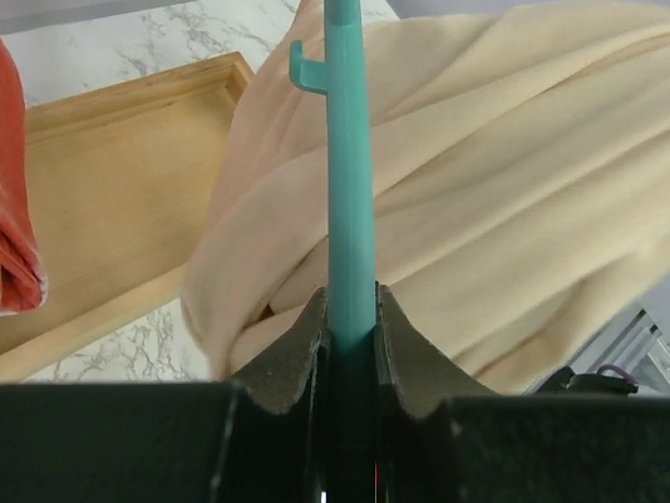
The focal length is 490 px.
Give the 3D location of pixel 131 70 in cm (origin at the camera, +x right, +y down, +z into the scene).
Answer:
(-25.6, -22.7, 62.1)

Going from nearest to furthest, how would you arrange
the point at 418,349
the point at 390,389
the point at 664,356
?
the point at 390,389, the point at 418,349, the point at 664,356

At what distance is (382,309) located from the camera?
0.13 meters

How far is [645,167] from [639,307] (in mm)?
716

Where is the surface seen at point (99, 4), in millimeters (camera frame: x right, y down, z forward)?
(-312, -328, 652)

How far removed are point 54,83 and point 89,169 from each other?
124 mm

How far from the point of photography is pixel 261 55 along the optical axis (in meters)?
0.70

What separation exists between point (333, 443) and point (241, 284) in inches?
4.71

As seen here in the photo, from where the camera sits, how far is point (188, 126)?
0.61 m

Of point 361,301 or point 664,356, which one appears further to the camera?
point 664,356

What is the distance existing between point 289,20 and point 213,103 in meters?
0.21

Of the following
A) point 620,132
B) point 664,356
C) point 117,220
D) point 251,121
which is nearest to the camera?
point 620,132

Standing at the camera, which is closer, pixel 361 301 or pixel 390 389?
pixel 390 389

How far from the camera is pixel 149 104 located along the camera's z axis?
591 mm

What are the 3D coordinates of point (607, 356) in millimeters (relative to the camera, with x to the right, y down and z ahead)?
(404, 156, 710)

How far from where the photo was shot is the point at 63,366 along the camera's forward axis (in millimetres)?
480

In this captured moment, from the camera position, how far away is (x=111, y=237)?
1.751 feet

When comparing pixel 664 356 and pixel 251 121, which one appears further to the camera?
pixel 664 356

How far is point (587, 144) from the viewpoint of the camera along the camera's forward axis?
0.18m

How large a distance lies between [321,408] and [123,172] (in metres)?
0.54

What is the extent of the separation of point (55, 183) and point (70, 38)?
0.679 ft

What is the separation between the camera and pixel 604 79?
18.0 centimetres

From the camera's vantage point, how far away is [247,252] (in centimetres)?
21.4
